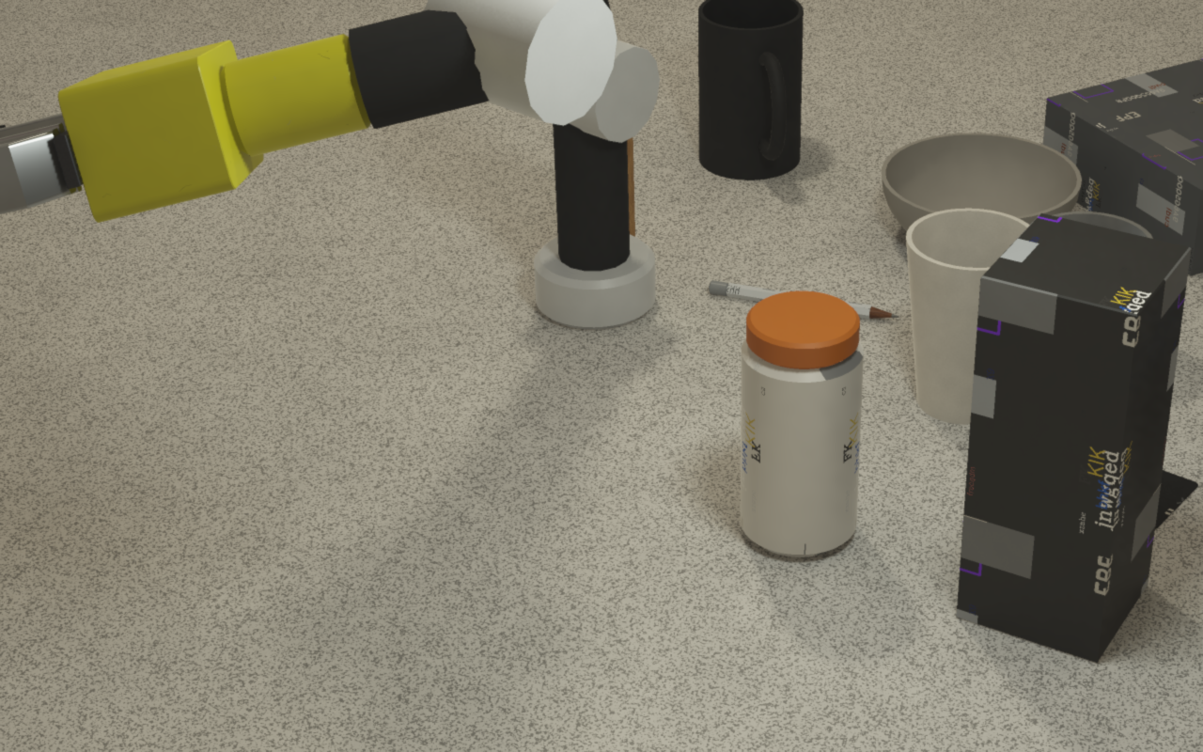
Prompt: Is the bowl at <978, 177> nearer to the point the photo was taken from than the jar at <801, 423>? (Y/N)
Response: N.

Prompt: Determine whether the cup at <951, 301> is located at a distance greater than 900 mm from the camera. (Y/N)
Response: Y.

Prompt: Depth of the mug at <750, 87> from the viewer? Reply in plain English.
Response: 1485 mm or so.

Prompt: Depth of pixel <1022, 529> from the viewer? Reply in plain English.
Response: It's roughly 1043 mm from the lens.

Prompt: Say the depth of pixel <588, 274>. Reply in plain English.
Response: Close to 1339 mm.

Prompt: How far from the camera would you say pixel <761, 400> is? Reply in plain English.
Response: Somewhere near 1092 mm.

